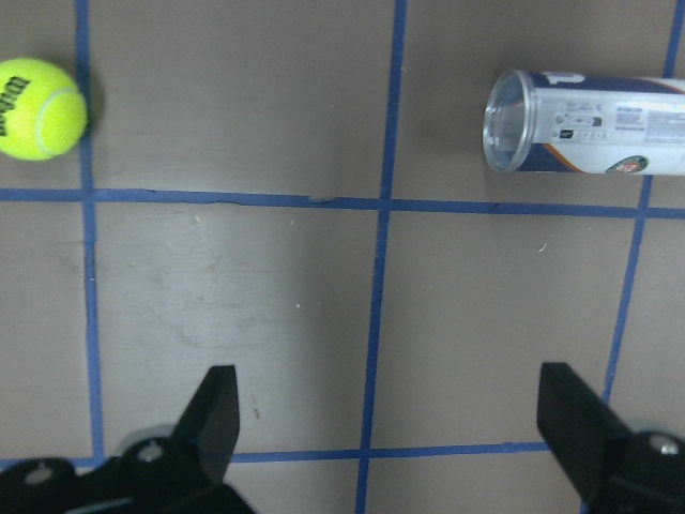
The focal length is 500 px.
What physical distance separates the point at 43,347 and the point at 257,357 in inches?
7.07

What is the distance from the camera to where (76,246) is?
40.8 cm

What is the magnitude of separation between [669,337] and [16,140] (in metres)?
0.589

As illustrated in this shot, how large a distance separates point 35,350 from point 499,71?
45.7 cm

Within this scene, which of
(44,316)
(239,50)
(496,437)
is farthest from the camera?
(496,437)

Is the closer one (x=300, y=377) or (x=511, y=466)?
(x=300, y=377)

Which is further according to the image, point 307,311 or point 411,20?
point 307,311

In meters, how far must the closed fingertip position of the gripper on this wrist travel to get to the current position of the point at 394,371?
0.320

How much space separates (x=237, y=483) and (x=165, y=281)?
0.685ft

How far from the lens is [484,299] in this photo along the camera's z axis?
0.464 m

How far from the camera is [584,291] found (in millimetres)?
475

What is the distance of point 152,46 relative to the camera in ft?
1.250

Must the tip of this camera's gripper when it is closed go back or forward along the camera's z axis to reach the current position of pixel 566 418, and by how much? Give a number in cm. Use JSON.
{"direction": "back", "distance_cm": 3.4}

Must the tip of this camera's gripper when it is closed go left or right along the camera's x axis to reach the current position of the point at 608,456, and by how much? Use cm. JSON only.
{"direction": "right", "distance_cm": 4.4}

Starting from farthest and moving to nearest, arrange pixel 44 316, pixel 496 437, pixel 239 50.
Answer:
pixel 496 437 > pixel 44 316 > pixel 239 50

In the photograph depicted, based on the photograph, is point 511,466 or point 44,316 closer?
point 44,316

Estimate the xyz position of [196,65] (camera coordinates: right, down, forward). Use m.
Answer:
(-0.120, -0.147, 0.388)

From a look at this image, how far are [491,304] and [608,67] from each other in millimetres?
228

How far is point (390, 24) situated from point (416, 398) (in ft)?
1.094

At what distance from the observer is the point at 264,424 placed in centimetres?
46.6

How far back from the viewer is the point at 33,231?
0.402 metres

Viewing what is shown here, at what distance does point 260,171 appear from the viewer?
41.2cm

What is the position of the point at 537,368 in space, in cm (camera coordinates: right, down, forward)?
(18.2, 11.1, 48.8)

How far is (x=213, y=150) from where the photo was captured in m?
0.404

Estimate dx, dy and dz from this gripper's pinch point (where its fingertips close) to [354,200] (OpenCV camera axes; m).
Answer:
(-0.008, -0.085, 0.268)

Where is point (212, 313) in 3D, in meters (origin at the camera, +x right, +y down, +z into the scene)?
(-0.121, 0.050, 0.435)

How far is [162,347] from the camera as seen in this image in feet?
1.434
